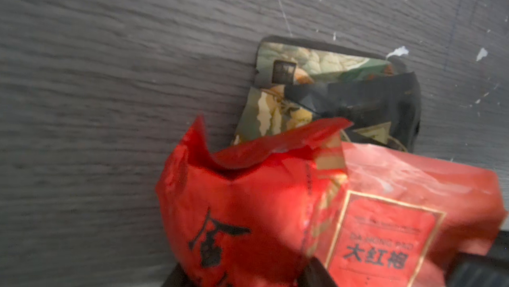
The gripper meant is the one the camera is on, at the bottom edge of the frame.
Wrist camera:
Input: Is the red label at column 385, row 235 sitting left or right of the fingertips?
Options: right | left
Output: right
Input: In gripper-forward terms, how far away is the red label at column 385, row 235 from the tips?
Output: 0.7 cm
